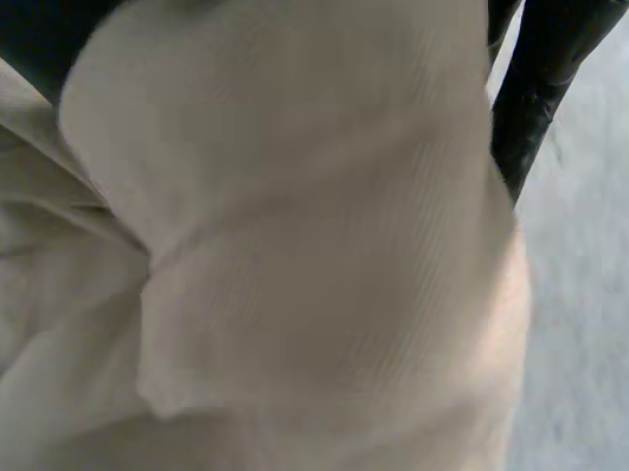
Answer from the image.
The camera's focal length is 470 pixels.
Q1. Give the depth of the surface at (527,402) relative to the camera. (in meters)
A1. approximately 0.414 meters

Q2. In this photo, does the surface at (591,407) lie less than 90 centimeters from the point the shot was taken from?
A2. yep

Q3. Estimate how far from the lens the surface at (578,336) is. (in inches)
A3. approximately 16.8 inches

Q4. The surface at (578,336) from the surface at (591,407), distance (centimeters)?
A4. approximately 6.4 centimeters

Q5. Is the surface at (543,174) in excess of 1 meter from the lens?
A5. nope

